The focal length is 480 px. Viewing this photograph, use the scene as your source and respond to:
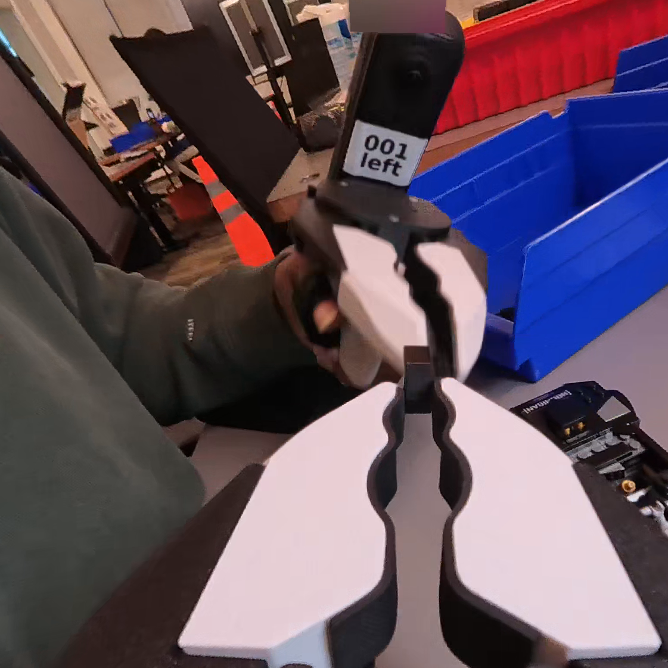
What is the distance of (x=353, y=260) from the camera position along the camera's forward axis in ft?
0.688

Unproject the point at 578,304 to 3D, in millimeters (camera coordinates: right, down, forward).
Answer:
(161, -19, 299)

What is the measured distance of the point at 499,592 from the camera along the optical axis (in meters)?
0.062

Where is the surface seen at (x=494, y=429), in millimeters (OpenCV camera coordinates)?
(35, 21, 99)

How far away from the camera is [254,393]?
40.3 cm

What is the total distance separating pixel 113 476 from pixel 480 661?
255 millimetres

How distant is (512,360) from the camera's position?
288 millimetres

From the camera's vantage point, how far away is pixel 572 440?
0.714 feet

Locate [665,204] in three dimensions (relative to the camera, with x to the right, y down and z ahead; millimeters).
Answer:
(220, -86, 302)

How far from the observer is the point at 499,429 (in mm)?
98

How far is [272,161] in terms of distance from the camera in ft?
3.992

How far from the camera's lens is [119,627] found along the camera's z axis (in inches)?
2.60

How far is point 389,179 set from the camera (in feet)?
0.934

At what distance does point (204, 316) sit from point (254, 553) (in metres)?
0.325
